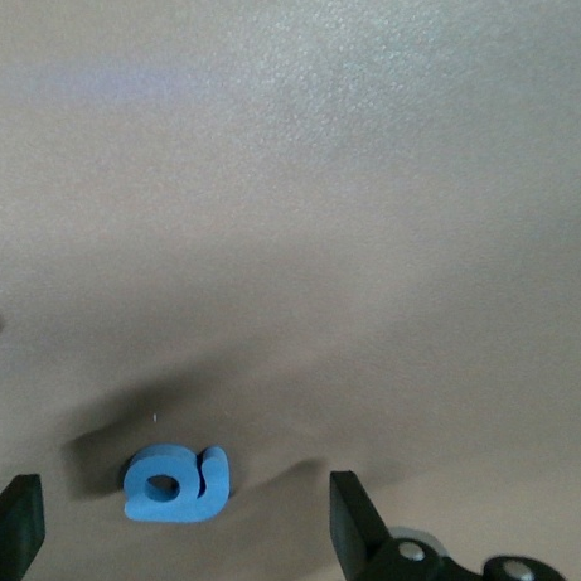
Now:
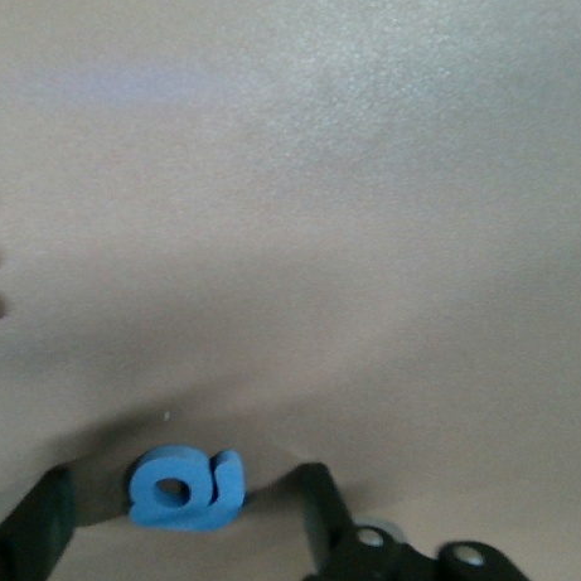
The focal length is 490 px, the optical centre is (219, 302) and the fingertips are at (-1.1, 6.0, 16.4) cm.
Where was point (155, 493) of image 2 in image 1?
[147, 489]
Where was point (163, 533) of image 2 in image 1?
[159, 524]
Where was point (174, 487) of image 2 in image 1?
[165, 482]
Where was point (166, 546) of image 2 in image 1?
[162, 536]
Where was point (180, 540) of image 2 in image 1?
[174, 530]
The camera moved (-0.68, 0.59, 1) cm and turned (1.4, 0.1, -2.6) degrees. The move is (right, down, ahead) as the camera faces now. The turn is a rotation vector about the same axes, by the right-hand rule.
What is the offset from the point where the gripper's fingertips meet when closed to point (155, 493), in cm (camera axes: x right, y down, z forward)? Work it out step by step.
In image 1: (147, 489)
Lens distortion: small
Without the rotation = (147, 489) rotated by (-1.4, -0.1, 2.6) degrees = (137, 499)
Disparity in x = 137 - 155 = -18 px
Pixels from centre = 137 - 219 = -82 px
Depth = (focal length · move right - pixels from centre · move ahead) / disparity = (490 · (-0.68) - (-82) · 1) / (-18) = (-333.2 - (-82)) / (-18) = -251.2 / (-18) = 14.0 cm
Right of the camera = (x - centre x) · depth / focal length = (155 - 219) · 14.0 / 490 = -1.8 cm
Down from the camera = (y - centre y) · depth / focal length = (493 - 302) · 14.0 / 490 = 5.5 cm
Offset = (right, down, depth) - fingertips = (-1.8, 5.5, 14.0) - (-1.1, 6.0, 16.4) = (-0.7, -0.5, -2.4) cm
If I closed now, would that point be between the fingertips? yes
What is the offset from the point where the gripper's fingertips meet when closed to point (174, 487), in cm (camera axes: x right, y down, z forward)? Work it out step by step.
In image 1: (165, 482)
Lens distortion: small
Without the rotation = (165, 482) rotated by (-1.4, -0.1, 2.6) degrees = (155, 493)
Disparity in x = 155 - 174 = -19 px
Pixels from centre = 155 - 219 = -64 px
Depth = (focal length · move right - pixels from centre · move ahead) / disparity = (490 · (-0.68) - (-64) · 1) / (-19) = (-333.2 - (-64)) / (-19) = -269.2 / (-19) = 14.2 cm
Right of the camera = (x - centre x) · depth / focal length = (174 - 219) · 14.2 / 490 = -1.3 cm
Down from the camera = (y - centre y) · depth / focal length = (487 - 302) · 14.2 / 490 = 5.4 cm
Offset = (right, down, depth) - fingertips = (-1.3, 5.4, 14.2) - (-1.1, 6.0, 16.4) = (-0.2, -0.6, -2.2) cm
If I closed now, would that point be between the fingertips? yes
